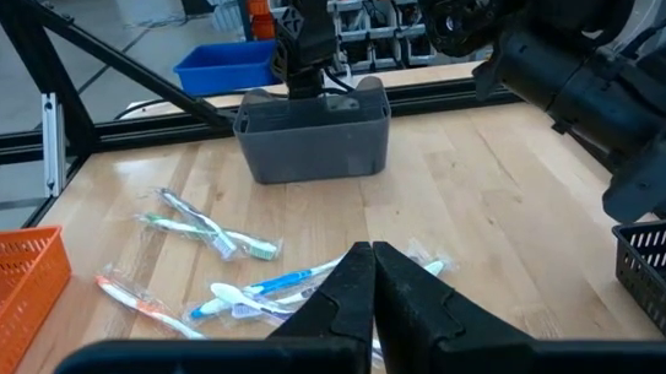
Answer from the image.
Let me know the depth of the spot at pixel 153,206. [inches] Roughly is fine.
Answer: 20in
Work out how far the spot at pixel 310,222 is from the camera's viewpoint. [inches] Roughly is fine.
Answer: 18in
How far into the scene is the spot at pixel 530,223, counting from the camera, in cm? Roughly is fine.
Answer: 42cm
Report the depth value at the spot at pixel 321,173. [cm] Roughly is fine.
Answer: 51cm
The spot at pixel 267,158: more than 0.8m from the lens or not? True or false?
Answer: false
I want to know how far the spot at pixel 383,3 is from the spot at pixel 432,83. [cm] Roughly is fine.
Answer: 161cm
